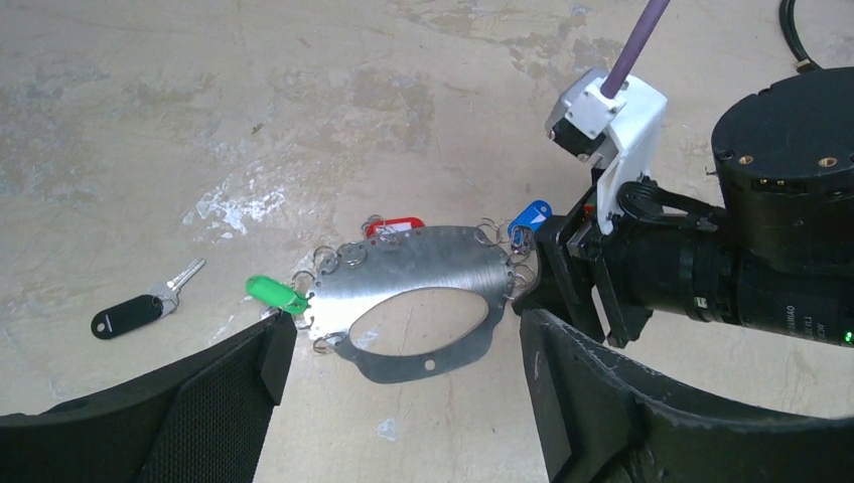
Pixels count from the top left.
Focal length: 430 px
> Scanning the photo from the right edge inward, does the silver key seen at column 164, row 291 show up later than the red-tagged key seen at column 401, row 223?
Yes
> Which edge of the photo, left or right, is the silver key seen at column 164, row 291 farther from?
Right
